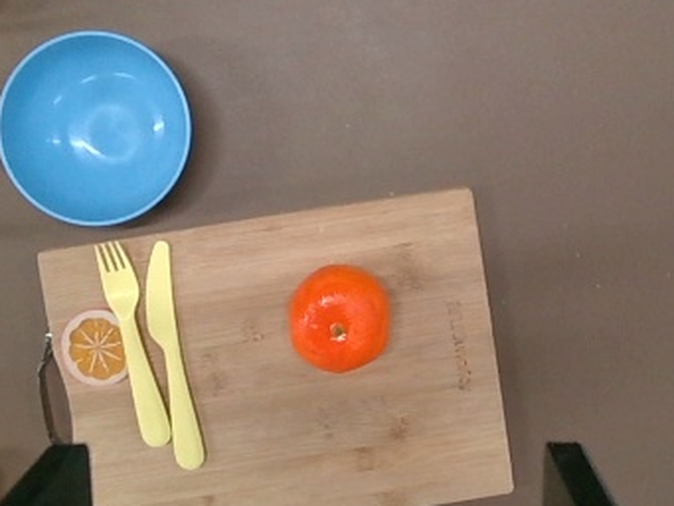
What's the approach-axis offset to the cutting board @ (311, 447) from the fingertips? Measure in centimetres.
around 40.2 centimetres

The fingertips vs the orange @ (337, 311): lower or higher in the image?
lower

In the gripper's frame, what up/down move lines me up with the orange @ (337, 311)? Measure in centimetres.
down by 6.4 centimetres

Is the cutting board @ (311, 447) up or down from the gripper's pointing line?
down

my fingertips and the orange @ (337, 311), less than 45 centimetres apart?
yes

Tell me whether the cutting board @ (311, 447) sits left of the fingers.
yes

